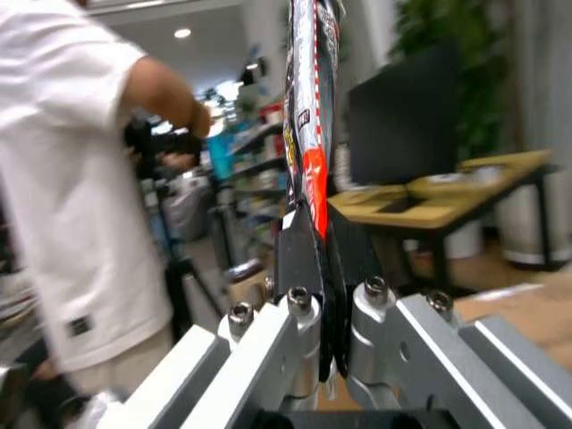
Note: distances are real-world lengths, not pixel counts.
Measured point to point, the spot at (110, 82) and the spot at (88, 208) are 23.0 centimeters apart.
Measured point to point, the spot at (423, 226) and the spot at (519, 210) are 139.7 centimeters apart.
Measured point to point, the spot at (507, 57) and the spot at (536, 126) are 46.9 centimeters apart.
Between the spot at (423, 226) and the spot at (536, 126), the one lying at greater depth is the spot at (536, 126).
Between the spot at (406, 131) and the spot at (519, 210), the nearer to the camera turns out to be the spot at (406, 131).
